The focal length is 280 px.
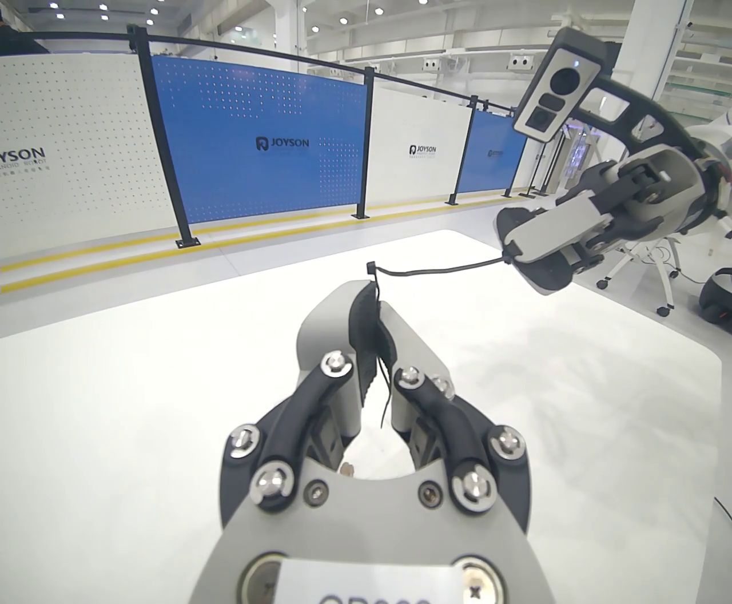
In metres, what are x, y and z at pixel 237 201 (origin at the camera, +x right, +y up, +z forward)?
(-0.936, 0.696, 1.856)

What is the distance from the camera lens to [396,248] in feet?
1.953

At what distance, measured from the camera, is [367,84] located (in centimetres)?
198.9

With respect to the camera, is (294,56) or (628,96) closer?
(628,96)

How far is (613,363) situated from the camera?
13.49 inches

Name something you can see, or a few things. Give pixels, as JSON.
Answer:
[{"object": "strap", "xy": [434, 270]}]

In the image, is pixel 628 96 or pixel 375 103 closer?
pixel 628 96

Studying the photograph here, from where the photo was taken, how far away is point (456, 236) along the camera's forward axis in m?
0.690

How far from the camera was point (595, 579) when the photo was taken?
161 mm

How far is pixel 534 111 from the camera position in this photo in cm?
19.3

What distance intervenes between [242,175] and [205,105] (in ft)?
1.383

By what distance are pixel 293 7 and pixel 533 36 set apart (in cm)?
365.5

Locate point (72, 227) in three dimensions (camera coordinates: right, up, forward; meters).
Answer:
(-1.635, 0.404, 1.377)

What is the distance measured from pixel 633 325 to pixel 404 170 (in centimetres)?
256.5

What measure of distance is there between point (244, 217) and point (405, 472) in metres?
2.115

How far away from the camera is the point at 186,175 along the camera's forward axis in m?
1.590

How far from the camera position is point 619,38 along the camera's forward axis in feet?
10.728
